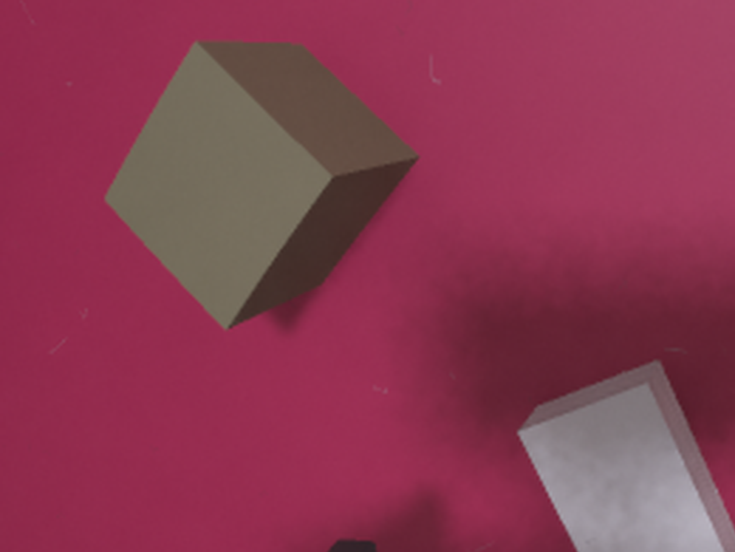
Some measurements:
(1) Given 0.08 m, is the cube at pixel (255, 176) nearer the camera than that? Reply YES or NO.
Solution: NO
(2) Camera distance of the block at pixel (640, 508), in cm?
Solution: 17.9
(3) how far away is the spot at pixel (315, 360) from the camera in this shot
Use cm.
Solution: 22.7
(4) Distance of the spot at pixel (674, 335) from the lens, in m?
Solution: 0.185
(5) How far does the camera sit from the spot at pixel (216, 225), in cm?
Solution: 18.1
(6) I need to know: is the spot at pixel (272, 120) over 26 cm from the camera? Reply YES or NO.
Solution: NO
